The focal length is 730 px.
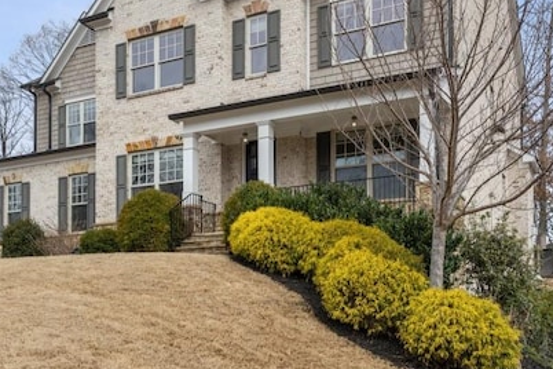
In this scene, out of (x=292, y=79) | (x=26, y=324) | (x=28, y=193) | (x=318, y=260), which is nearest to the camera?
(x=26, y=324)

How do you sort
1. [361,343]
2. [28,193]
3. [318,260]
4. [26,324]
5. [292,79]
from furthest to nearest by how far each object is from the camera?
1. [28,193]
2. [292,79]
3. [318,260]
4. [361,343]
5. [26,324]

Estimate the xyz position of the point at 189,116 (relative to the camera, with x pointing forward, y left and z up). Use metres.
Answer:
(17.00, 2.06, 1.60)

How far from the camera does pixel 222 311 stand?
9465 millimetres

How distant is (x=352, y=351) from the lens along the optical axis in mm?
9039

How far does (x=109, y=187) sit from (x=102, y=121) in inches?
72.4

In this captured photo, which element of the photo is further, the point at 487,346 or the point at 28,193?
the point at 28,193

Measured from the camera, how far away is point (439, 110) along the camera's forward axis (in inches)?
426

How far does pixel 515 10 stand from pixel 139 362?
8.29m

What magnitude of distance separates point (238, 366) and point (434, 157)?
5.22m

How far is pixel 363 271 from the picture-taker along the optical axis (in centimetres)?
978

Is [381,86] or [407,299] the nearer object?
[407,299]

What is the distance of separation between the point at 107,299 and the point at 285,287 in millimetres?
2960

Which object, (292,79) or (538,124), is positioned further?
(292,79)

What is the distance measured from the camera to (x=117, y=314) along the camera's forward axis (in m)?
8.71

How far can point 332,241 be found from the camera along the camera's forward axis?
11.6 meters

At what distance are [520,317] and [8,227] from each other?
13.2 metres

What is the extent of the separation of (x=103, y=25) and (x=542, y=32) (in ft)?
42.2

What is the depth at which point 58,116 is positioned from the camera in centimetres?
2351

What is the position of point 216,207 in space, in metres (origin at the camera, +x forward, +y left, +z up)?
(17.66, 1.46, -0.55)

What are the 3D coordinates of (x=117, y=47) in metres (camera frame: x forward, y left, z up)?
(19.47, 4.30, 3.71)

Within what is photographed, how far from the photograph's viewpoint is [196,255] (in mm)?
12989

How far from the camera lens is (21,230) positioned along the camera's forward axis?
18972mm
